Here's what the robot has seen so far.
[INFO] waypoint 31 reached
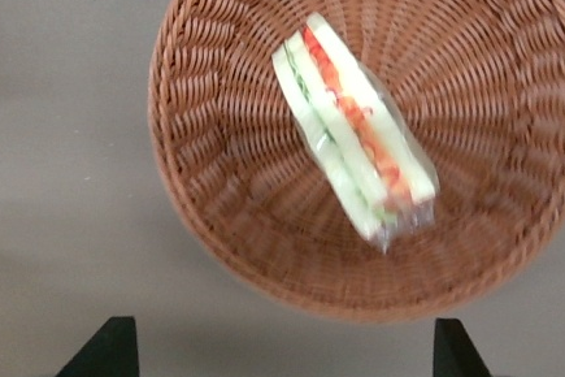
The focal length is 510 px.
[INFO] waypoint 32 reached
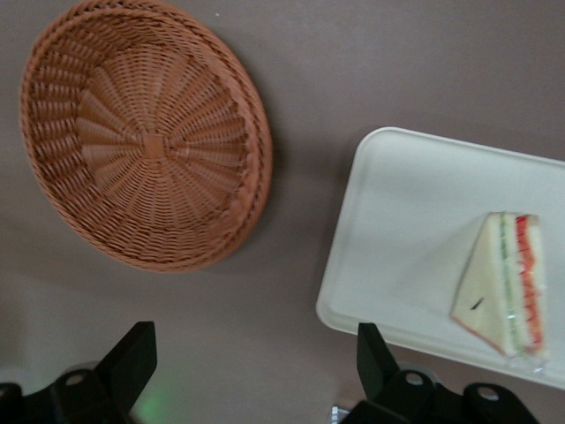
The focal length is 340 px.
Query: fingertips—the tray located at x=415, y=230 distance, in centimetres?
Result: 28.7
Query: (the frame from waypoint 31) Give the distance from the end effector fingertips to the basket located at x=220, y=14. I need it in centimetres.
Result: 23.5
